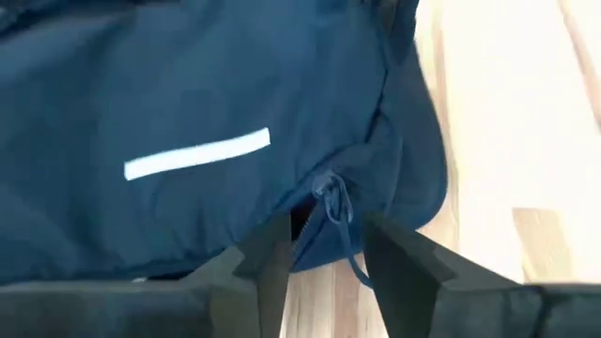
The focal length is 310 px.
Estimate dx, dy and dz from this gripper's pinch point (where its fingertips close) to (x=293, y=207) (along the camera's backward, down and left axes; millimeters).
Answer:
(-105, 9, 14)

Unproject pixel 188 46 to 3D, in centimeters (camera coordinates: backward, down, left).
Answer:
(-26.7, -10.7, 9.7)

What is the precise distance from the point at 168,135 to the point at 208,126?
34mm

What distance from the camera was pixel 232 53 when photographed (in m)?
0.26

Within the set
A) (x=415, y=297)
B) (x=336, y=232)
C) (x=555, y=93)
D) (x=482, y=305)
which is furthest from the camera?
(x=555, y=93)

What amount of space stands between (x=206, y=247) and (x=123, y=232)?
0.212 ft

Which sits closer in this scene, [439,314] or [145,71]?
[439,314]

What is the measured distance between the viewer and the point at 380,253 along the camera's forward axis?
87mm

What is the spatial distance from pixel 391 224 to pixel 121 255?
21.2 centimetres

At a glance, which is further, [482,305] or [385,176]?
[385,176]

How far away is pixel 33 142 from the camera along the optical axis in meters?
0.24

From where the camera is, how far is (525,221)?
0.23m

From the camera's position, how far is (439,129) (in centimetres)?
24.5

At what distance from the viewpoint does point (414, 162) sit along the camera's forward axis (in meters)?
0.23

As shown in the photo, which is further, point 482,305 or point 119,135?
point 119,135

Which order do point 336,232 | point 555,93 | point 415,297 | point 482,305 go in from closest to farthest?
point 482,305
point 415,297
point 336,232
point 555,93

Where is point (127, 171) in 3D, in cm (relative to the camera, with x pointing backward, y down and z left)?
(-24.1, 0.2, 13.6)

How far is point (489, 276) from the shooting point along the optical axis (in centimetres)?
6.2

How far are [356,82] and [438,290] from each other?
7.83 inches

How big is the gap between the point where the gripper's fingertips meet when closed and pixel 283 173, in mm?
121

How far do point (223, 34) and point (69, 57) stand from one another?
13.4 centimetres

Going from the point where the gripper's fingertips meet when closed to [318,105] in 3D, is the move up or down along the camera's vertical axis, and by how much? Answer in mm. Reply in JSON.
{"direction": "up", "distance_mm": 67}

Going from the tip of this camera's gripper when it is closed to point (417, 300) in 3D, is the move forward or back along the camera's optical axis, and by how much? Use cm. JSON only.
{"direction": "back", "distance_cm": 4.2}

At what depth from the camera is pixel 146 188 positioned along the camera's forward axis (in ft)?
0.77

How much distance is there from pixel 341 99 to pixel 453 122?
11.2cm

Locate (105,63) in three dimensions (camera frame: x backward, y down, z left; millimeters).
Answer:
(-265, -91, 169)

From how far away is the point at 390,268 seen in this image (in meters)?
0.08
